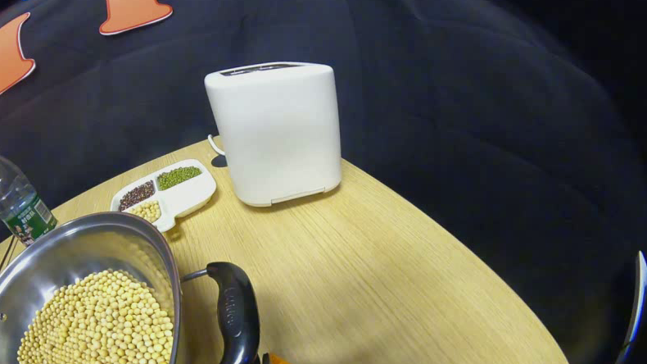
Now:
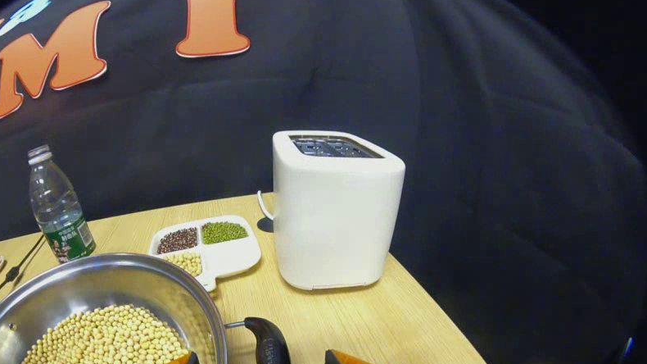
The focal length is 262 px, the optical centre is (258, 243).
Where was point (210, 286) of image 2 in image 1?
[167, 226]
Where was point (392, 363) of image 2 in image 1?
[374, 264]
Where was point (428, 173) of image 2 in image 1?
[376, 92]
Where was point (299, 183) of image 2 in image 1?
[231, 103]
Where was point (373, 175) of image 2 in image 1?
[300, 80]
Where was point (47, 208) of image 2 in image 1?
[2, 197]
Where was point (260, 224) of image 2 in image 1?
[214, 162]
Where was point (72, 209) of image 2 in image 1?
[27, 193]
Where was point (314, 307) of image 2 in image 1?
[279, 223]
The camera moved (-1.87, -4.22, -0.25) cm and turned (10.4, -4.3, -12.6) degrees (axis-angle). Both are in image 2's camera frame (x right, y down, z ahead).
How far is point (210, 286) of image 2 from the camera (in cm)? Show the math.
Same point in image 1: (167, 226)
Lens distortion: too large to triangulate
Depth by eye: about 27.3 cm
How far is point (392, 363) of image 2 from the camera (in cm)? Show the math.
Same point in image 1: (374, 264)
Lens distortion: too large to triangulate
Depth by eye: about 18.1 cm
